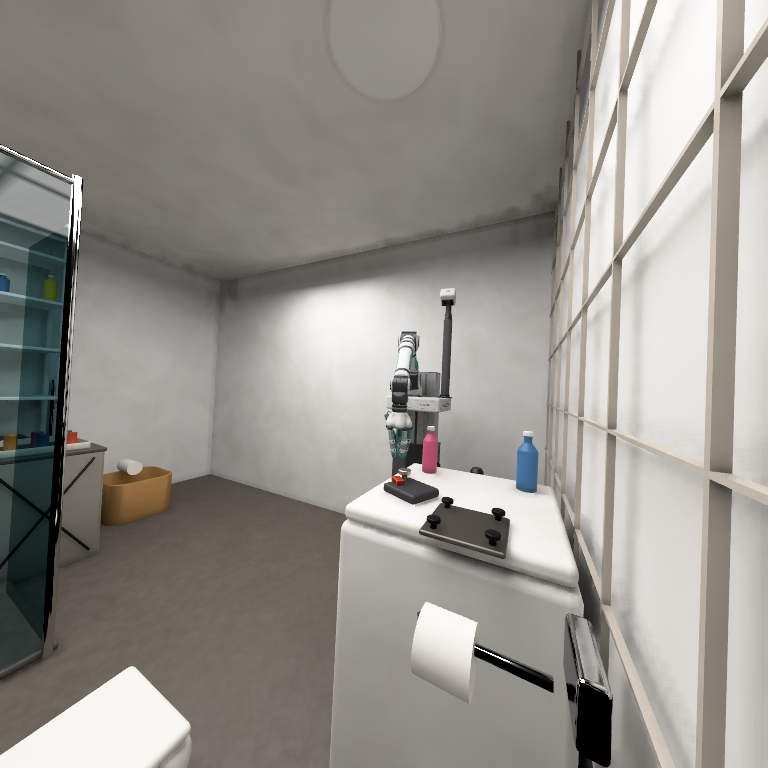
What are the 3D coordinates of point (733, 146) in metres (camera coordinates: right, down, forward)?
(0.271, -0.184, 0.216)

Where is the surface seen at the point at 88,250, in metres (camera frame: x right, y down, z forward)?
(-2.802, -1.266, 2.637)

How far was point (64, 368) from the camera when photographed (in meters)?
1.24

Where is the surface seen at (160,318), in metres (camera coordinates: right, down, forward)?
(-2.549, -0.747, 3.171)

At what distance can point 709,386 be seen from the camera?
220mm

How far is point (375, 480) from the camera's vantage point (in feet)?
8.53

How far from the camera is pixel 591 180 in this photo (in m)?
0.70

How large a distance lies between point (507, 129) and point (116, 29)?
169.9 centimetres

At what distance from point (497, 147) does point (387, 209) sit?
0.82m

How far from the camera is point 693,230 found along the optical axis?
319 millimetres

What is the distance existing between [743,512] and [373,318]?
8.465ft

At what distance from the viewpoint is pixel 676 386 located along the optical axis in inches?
13.48

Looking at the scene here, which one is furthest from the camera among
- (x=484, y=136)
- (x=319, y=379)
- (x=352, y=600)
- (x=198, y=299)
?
(x=198, y=299)

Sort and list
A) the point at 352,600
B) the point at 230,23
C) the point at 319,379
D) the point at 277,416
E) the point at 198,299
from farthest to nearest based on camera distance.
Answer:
the point at 198,299, the point at 277,416, the point at 319,379, the point at 230,23, the point at 352,600

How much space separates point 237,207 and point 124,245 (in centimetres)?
169.2

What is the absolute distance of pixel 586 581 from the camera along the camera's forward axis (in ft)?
2.48

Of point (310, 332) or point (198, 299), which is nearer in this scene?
point (310, 332)

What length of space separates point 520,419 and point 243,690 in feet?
6.86

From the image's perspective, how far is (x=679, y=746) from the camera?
12.12 inches

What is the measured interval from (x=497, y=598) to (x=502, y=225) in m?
2.41

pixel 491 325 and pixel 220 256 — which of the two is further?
pixel 220 256

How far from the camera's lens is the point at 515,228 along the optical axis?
213.0 cm

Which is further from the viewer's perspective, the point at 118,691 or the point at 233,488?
the point at 233,488
